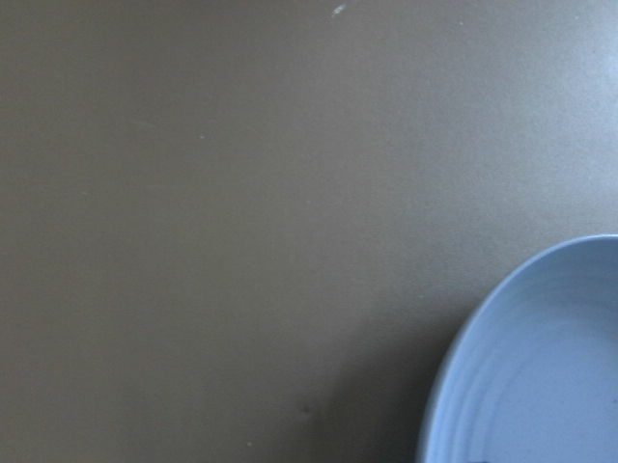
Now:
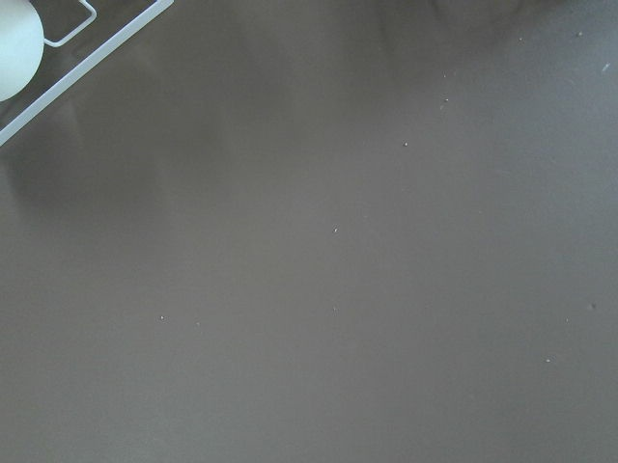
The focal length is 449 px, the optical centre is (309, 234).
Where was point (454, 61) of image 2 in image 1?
out of view
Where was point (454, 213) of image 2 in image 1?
[15, 191]
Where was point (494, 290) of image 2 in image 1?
[86, 373]
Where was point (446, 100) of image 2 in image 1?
out of view
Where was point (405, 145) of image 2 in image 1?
out of view
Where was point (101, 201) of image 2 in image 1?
out of view
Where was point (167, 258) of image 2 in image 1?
out of view
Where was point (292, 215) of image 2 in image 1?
out of view
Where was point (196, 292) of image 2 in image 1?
out of view
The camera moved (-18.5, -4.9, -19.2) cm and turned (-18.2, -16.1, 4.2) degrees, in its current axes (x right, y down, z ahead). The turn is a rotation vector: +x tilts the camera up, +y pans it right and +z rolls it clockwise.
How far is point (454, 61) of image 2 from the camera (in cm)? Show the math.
In image 1: out of view, so can't triangulate
Depth by eye ≈ 36.6 cm
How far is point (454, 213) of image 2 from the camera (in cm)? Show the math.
In image 1: (15, 191)
Lens distortion: small
Corrected for the turn = (15, 191) rotated by (18.2, 16.1, -4.2) degrees = (150, 70)
Shift in x = 150 − 454 = -304 px
Pixels from centre = 150 − 309 = -159 px
Depth = (focal length × move right − pixels from centre × move ahead) ÷ shift = (449 × (-18.5) − (-159) × (-19.2)) ÷ (-304) = (-8306.5 − 3052.8) ÷ (-304) = -11359.3 ÷ (-304) = 37.4 cm
